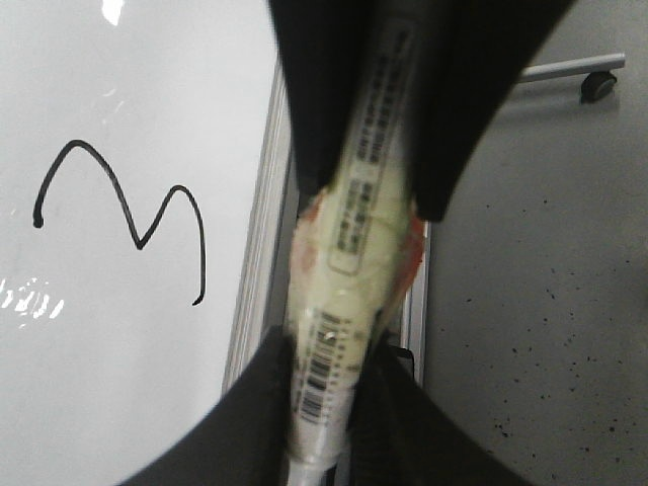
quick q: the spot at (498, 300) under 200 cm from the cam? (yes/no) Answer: yes
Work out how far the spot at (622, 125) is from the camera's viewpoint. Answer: 102.7 cm
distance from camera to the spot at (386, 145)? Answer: 8.0 cm
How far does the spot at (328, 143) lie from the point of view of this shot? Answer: 8.1 cm
